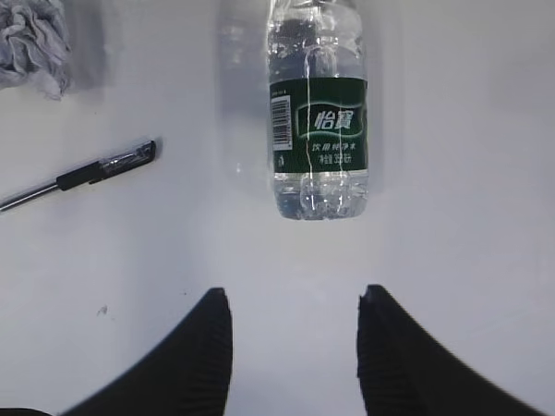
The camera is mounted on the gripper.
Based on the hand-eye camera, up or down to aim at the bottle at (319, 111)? Up.
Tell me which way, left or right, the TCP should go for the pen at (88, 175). Left.
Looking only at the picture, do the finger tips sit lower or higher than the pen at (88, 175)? Lower.
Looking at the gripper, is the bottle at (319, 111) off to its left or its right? Right.
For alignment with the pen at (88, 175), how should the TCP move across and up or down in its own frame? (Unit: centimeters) 13.4 cm left, then 3.5 cm down.
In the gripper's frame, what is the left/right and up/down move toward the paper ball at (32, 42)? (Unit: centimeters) 15.0 cm left, then 4.9 cm up.
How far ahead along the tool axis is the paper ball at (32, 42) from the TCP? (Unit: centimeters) 18.9 cm.
